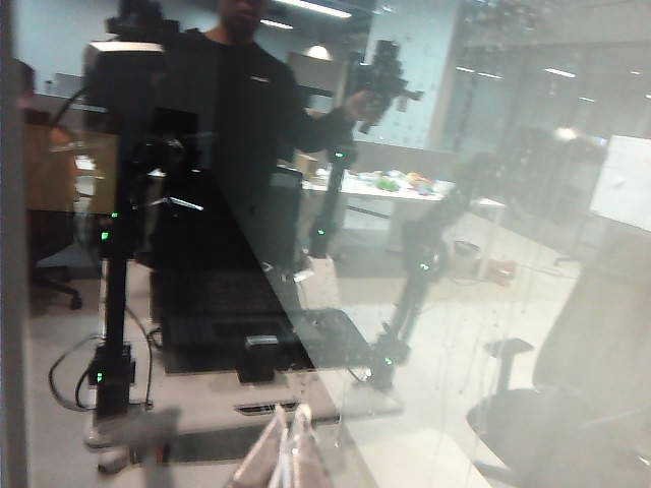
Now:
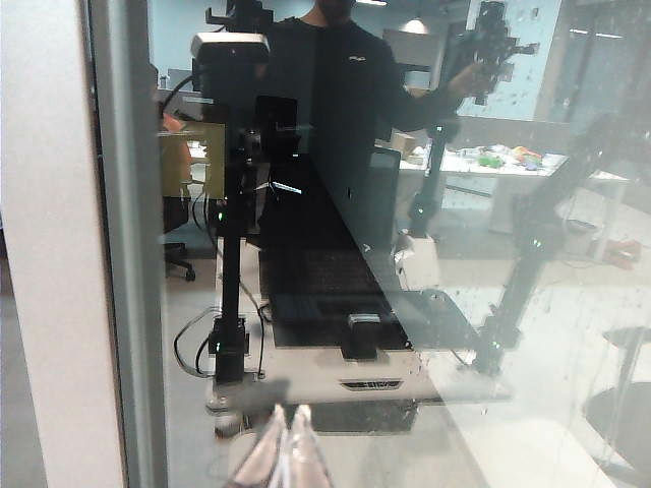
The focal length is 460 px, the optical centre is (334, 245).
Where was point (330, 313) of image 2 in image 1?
[226, 336]
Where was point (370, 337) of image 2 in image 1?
[269, 358]
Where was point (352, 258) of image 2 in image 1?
[253, 278]
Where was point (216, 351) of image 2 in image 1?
[97, 382]
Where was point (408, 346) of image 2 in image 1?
[309, 365]
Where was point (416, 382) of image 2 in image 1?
[314, 402]
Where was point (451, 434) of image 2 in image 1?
[348, 452]
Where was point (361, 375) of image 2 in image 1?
[258, 399]
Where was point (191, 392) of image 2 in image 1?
[68, 429]
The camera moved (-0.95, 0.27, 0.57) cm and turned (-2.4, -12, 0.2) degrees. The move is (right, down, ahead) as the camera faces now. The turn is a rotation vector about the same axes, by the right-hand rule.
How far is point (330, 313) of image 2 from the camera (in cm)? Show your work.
In image 1: (226, 336)
Lens distortion: small
Corrected for the turn = (226, 336) rotated by (2.4, 12, -0.2) degrees = (325, 314)
Shift in x = 325 - 330 = -5 px, too small to triangulate
Estimated depth: about 124.5 cm
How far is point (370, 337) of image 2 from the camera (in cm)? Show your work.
In image 1: (269, 358)
Lens distortion: small
Corrected for the turn = (269, 358) rotated by (2.4, 12, -0.2) degrees = (366, 337)
Shift in x = 366 - 370 = -4 px, too small to triangulate
Estimated depth: about 115.1 cm
